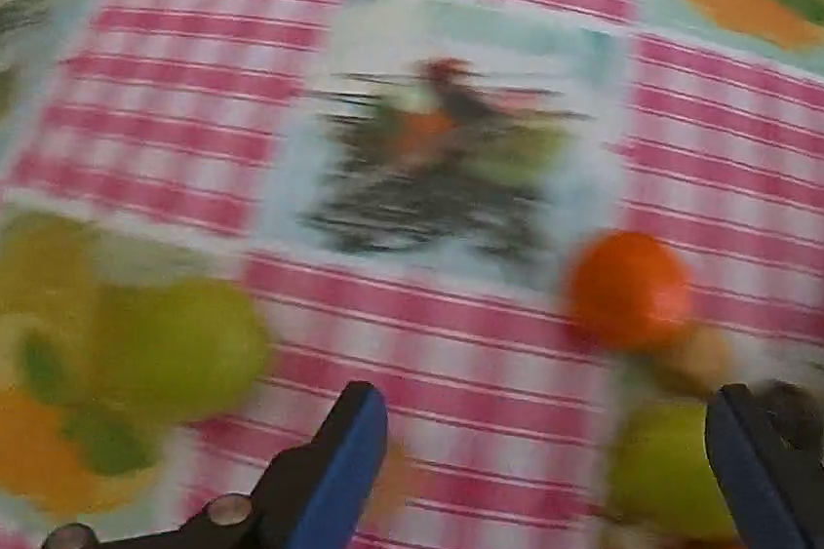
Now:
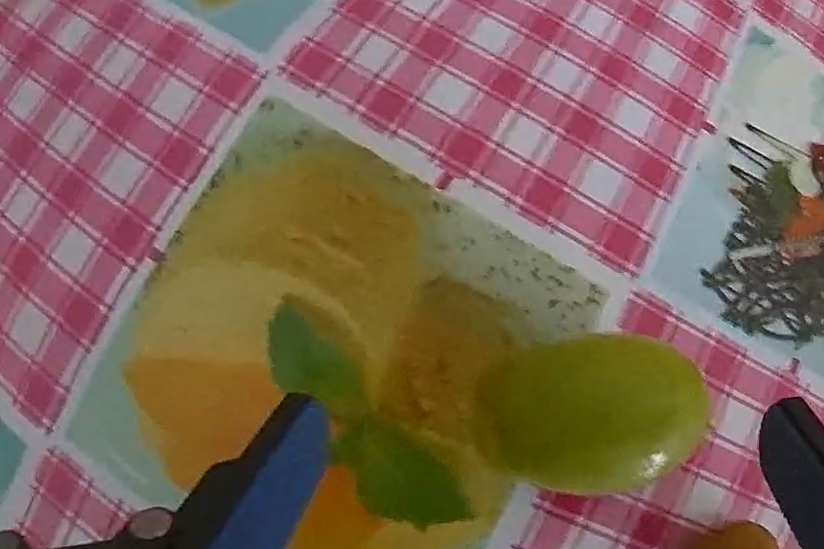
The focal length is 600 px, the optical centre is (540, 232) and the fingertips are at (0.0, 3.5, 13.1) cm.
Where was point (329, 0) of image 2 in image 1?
[33, 118]
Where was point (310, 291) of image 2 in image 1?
[38, 322]
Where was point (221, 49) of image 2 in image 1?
out of view
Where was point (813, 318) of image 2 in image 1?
[441, 222]
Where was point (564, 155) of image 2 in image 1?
[180, 164]
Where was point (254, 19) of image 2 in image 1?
out of view
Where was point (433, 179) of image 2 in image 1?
[96, 218]
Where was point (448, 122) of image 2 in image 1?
[104, 173]
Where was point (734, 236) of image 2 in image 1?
[341, 175]
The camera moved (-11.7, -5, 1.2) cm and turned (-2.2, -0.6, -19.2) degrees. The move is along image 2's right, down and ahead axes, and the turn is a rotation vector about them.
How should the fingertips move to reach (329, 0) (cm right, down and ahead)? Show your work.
In image 1: (33, 118)
Lens distortion: too large to triangulate
Estimated depth ≈ 16.8 cm
Right of the camera ≈ -6.6 cm
Down from the camera ≈ -7.2 cm
Offset = (right, down, depth) - fingertips = (-6.6, -7.2, 16.8) - (0.0, 3.5, 13.1) = (-6.6, -10.7, 3.7) cm
If I closed now, would that point be between the fingertips? no
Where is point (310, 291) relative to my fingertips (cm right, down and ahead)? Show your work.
In image 1: (38, 322)
Lens distortion: too large to triangulate
Estimated depth ≈ 14.5 cm
Right of the camera ≈ -5.9 cm
Down from the camera ≈ 1.5 cm
Offset = (right, down, depth) - fingertips = (-5.9, 1.5, 14.5) - (0.0, 3.5, 13.1) = (-5.9, -2.0, 1.4) cm
If I closed now, would that point be between the fingertips? no
